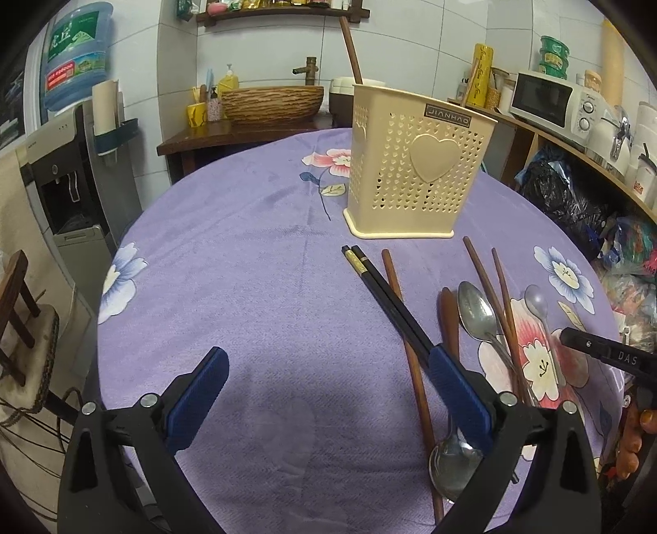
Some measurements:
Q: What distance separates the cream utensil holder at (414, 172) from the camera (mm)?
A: approximately 217 mm
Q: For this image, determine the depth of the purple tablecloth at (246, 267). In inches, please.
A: approximately 8.6 in
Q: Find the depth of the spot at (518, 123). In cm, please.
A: approximately 62.9 cm
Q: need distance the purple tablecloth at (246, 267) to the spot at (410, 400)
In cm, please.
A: approximately 17.2 cm
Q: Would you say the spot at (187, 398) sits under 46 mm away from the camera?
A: no
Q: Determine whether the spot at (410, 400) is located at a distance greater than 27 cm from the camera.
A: no
